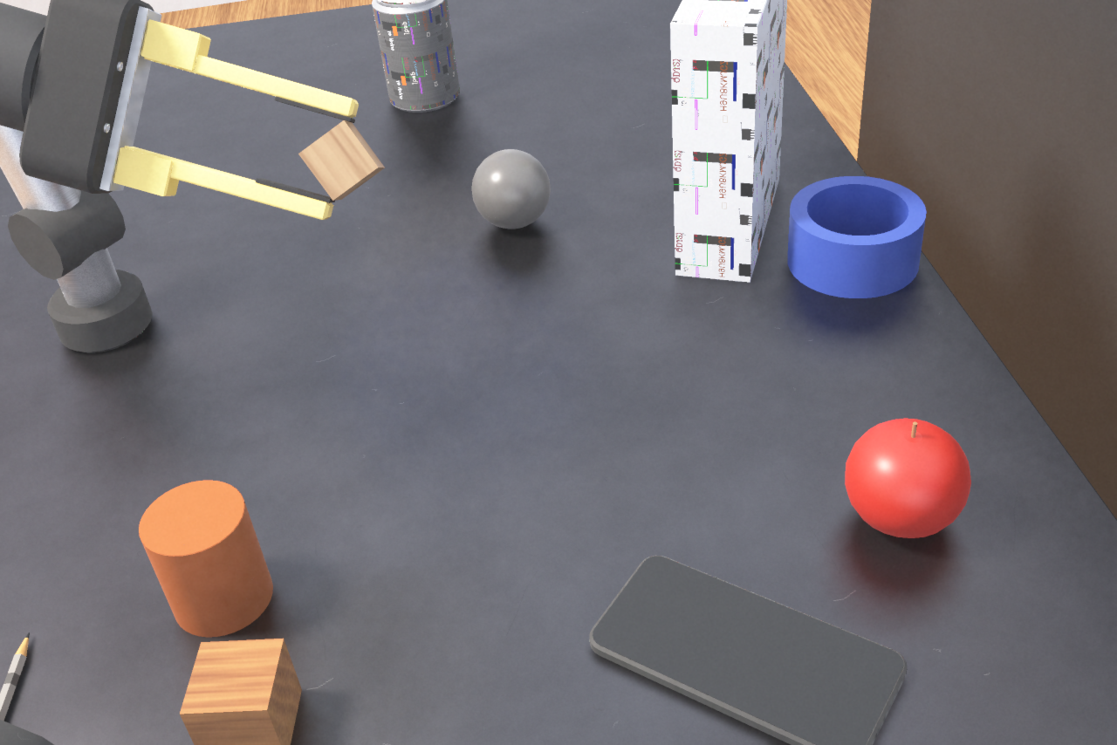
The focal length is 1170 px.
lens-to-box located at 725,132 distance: 84.2 cm
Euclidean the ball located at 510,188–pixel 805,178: 26.9 cm
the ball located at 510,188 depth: 96.1 cm
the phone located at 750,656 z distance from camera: 63.2 cm
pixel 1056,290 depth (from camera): 117.5 cm
